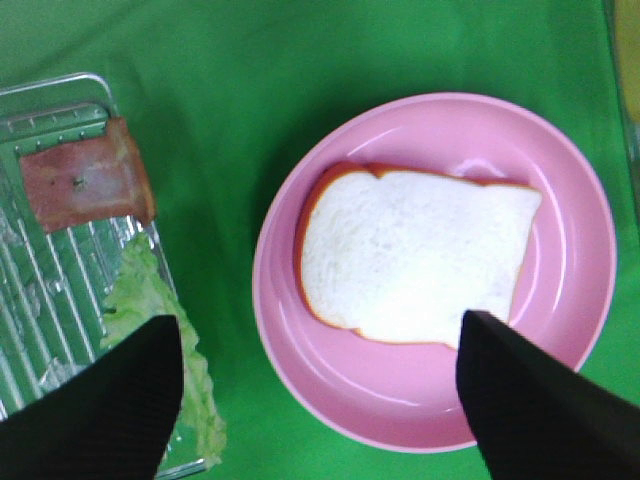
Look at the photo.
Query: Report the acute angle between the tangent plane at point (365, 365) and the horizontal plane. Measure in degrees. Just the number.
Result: 14
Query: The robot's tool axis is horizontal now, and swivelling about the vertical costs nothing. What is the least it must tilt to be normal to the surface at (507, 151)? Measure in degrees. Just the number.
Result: 65
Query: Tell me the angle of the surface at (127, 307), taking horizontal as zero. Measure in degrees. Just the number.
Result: 24
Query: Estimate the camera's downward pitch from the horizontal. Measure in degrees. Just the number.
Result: 75
